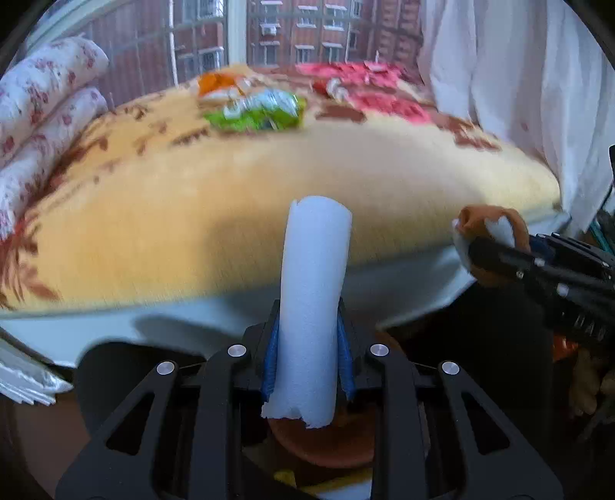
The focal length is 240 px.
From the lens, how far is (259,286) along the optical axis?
179 mm

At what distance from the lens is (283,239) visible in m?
0.168

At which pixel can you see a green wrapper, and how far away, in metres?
(258,112), 0.277 metres

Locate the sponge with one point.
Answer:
(488, 227)

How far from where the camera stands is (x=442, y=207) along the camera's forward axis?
0.641 ft

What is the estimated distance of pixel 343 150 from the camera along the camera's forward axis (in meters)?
0.229

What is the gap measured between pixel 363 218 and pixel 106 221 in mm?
219

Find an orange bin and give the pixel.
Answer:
(323,446)

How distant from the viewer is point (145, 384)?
0.175 feet

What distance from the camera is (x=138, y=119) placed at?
0.334 meters

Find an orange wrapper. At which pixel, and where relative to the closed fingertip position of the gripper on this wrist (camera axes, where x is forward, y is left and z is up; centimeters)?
[217, 83], offset (21.2, 17.3, 35.0)

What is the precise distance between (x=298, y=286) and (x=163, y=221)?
0.413ft

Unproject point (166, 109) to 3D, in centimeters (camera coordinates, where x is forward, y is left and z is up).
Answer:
(36.4, 29.9, 29.4)

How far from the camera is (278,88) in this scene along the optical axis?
45.2cm

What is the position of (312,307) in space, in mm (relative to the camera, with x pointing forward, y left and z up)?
(96, -2, -24)

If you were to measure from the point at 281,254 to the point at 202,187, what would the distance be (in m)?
0.089

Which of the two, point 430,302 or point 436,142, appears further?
point 430,302

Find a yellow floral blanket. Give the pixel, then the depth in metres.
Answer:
(231, 200), 0.171 metres

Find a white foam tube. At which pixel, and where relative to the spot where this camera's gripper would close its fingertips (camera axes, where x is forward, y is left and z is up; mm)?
(313, 300), offset (-33, -2, 14)

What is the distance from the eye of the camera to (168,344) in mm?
327

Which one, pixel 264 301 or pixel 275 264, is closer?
pixel 275 264

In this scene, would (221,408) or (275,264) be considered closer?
(221,408)

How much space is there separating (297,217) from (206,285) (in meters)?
0.090
